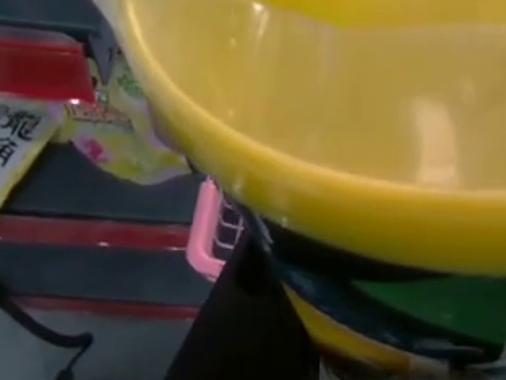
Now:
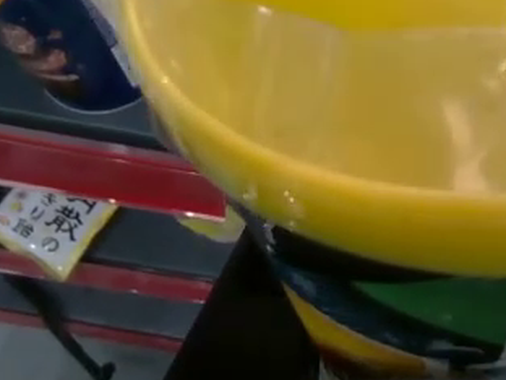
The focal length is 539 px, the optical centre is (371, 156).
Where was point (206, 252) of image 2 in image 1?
[130, 195]
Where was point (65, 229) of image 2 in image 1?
out of view
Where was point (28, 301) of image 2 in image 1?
out of view
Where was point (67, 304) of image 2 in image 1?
[6, 277]
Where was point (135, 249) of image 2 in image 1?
[57, 198]
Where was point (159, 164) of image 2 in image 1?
[19, 47]
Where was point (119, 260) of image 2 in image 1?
[41, 210]
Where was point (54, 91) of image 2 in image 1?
out of view
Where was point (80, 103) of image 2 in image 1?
out of view
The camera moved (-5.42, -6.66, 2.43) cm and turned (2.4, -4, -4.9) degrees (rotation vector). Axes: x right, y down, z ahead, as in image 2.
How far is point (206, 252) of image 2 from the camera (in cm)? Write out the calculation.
Same point in image 1: (130, 195)
Lens distortion: small
With the camera's turn undone = (130, 195) rotated by (-2.4, 4, 4.9) degrees = (170, 198)
Parallax in y = 198 - 252 = -54 px
Pixels from centre = 198 - 156 = 42 px
Depth = (focal length * move down - pixels from centre * move ahead) / parallax = (539 * (-6.66) - 42 * 2.43) / (-54) = (-3589.74 - 102.06) / (-54) = -3691.8 / (-54) = 68.4 cm
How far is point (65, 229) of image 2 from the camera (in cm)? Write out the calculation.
Same point in image 1: out of view, so can't triangulate
Depth ~ 64.4 cm
